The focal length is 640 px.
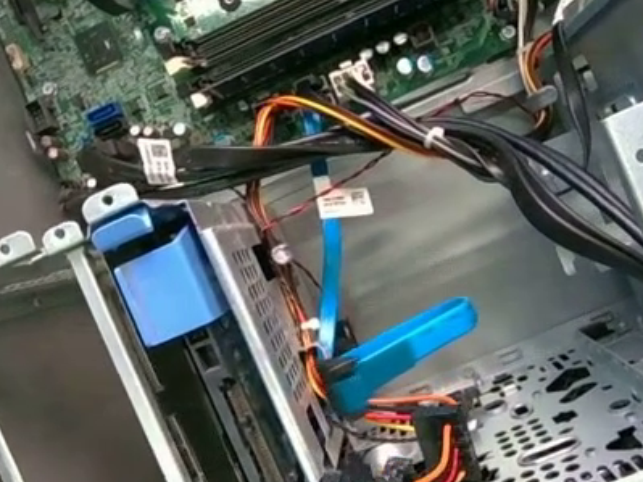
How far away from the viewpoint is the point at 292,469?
201 mm

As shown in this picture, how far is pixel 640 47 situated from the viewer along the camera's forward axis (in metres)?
0.21

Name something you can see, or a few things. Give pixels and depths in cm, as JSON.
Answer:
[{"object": "disk", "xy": [223, 424], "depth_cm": 19.5}]

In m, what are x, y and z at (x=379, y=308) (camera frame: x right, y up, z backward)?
(0.031, -0.036, -0.341)

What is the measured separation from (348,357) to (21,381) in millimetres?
127

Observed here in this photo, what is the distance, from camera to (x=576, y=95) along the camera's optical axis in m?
0.24

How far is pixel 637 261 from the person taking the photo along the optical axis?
0.664 feet

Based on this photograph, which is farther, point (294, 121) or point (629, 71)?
point (294, 121)

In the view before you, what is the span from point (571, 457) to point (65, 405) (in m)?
0.20

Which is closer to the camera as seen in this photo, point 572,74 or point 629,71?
point 629,71

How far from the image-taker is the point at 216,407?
19.3cm

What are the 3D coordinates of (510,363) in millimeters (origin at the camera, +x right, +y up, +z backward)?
(96, -63, -325)

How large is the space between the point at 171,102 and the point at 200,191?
0.08 metres

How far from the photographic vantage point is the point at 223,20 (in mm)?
322

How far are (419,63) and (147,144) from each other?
13.7 centimetres

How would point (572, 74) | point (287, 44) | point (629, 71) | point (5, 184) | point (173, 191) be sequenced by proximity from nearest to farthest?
point (629, 71) < point (572, 74) < point (173, 191) < point (5, 184) < point (287, 44)

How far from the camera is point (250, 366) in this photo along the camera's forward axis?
20.3 cm

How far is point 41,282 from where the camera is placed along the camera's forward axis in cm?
26.5
